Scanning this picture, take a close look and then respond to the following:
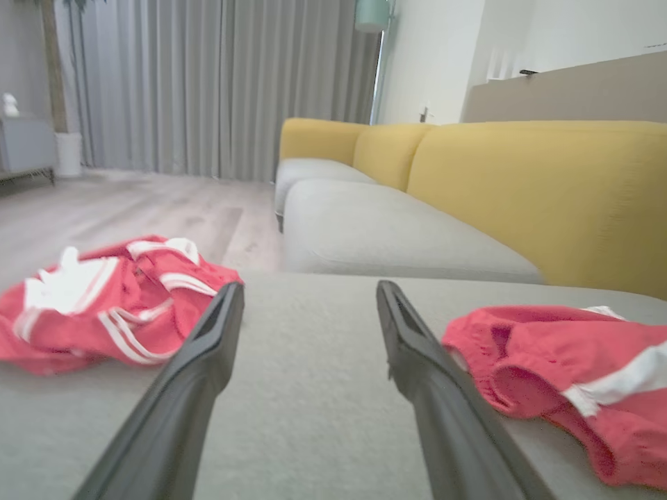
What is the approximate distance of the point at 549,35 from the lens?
1672 millimetres

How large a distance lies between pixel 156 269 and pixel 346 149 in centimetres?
267.3

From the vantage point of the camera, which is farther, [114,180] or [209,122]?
[209,122]

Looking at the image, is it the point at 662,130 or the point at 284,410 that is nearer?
the point at 284,410

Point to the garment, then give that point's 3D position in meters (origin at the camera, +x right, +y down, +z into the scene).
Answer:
(627, 403), at (0.220, 0.114, 0.255)

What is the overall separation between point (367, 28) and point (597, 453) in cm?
349.2

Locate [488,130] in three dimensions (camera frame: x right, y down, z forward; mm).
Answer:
(533, -413, 1221)

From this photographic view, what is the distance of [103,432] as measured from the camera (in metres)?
0.204

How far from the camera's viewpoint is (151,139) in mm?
3339

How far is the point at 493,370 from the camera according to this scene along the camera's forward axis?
269 mm

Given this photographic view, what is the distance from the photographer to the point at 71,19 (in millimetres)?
2915

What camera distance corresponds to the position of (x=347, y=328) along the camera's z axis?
352 millimetres

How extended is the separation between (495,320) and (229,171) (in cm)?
361.2

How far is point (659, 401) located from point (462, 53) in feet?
6.895

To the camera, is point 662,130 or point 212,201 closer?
point 662,130

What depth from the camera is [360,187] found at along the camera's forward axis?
56.99 inches

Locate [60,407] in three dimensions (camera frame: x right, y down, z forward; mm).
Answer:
(-192, 111, 216)

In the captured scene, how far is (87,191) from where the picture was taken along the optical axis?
2338 millimetres
